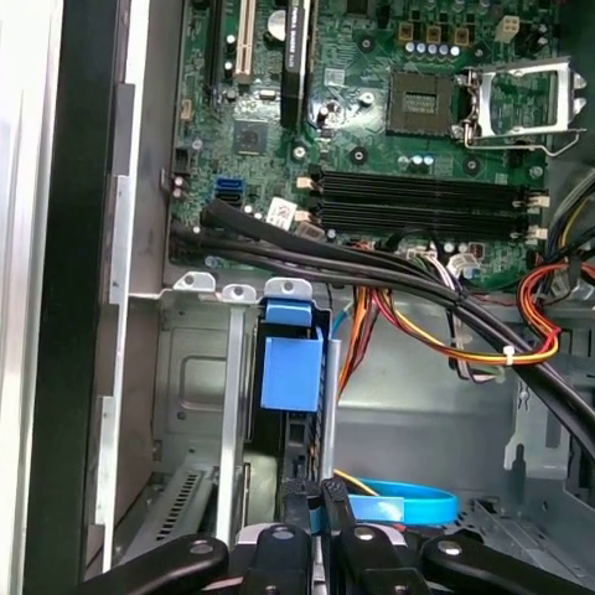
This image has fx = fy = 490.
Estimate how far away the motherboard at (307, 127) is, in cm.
31.9
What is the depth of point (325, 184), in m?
0.313
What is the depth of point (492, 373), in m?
0.300
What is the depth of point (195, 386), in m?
0.333
